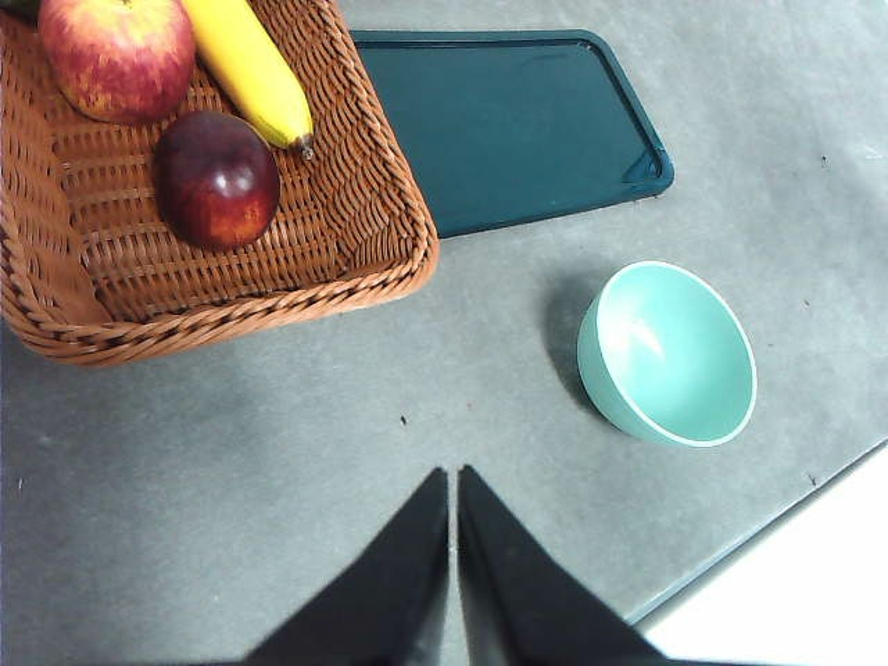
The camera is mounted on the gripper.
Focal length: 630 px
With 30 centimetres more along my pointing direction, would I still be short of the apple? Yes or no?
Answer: No.
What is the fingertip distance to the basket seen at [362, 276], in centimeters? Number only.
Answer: 20.3
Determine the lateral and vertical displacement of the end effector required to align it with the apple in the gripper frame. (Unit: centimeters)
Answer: 15.8 left / 8.9 up
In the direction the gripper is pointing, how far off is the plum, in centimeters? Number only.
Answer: 19.4
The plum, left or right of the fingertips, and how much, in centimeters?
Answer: 11.1 left
